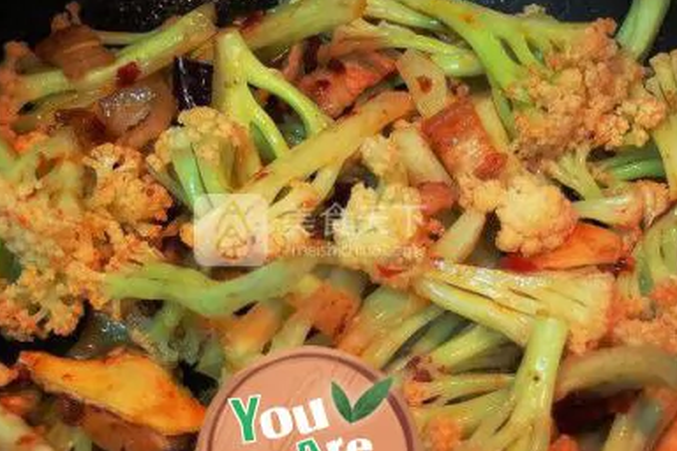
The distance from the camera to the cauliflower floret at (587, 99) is 415 millimeters.
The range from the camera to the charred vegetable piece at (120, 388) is 385 millimeters.
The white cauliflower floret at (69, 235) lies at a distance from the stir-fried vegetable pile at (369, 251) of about 72 millimeters.
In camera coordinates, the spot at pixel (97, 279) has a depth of 395 millimeters.
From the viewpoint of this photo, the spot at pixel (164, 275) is 391 millimeters away.
